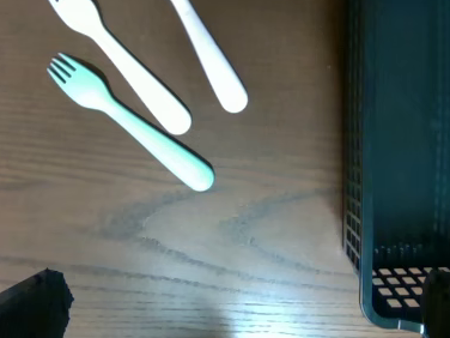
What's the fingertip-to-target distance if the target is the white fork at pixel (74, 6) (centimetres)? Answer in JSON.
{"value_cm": 28.4}

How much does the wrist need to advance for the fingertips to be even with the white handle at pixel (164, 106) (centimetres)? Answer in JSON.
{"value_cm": 22.3}

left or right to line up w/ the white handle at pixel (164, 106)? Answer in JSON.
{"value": "left"}

